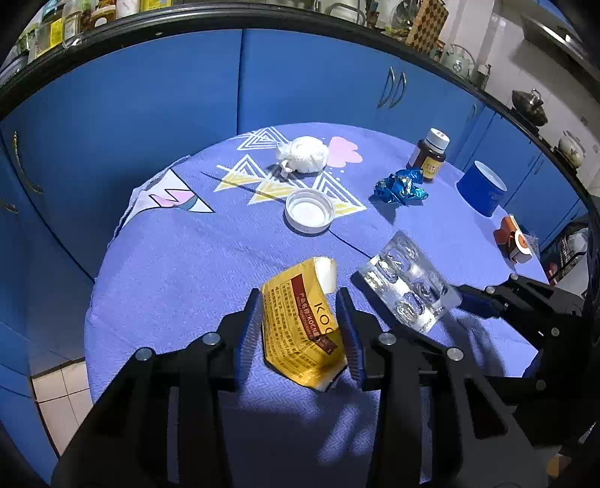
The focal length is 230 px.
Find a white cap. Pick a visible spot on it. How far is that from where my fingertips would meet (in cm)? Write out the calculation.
Where the fingertips would meet: pixel (298, 302), depth ≈ 13.1 cm
White cap: pixel (309, 211), depth ≈ 18.7 cm
Ahead = object depth - fingertip depth = 18.7 - 13.1 = 5.6 cm
Right of the fingertips ≈ 0.9 cm
Down from the fingertips ≈ -5.9 cm
Distance = sqrt(ahead^2 + right^2 + down^2) = sqrt(5.6^2 + 0.9^2 + (-5.9)^2) = 8.2 cm
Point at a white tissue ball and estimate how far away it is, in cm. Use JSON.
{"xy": [304, 154], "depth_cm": 20.8}
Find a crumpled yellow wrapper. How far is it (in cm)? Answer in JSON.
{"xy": [300, 319], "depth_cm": 10.8}
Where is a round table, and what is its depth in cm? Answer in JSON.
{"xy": [169, 270], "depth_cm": 13.8}
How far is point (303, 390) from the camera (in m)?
0.11
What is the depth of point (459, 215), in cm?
24.6
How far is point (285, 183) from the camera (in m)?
0.22
